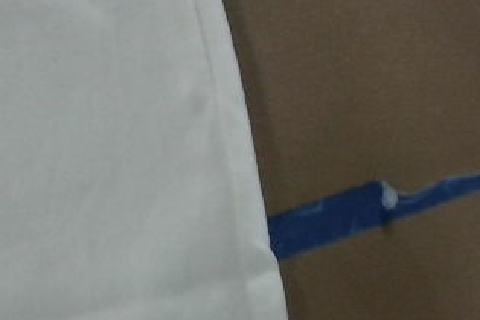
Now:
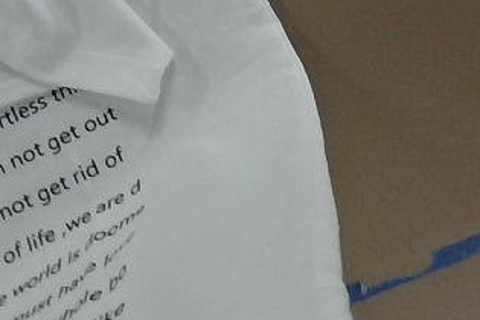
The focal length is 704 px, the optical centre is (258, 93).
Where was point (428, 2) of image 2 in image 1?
out of view
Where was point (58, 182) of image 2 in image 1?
out of view
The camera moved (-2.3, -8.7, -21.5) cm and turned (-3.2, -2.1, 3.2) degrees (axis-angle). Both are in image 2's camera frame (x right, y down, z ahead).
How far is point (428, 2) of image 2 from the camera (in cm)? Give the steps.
Match in image 1: out of view, so can't triangulate
Depth ≈ 38.4 cm
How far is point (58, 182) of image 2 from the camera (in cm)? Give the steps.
Match in image 1: out of view, so can't triangulate
Depth ≈ 36.5 cm
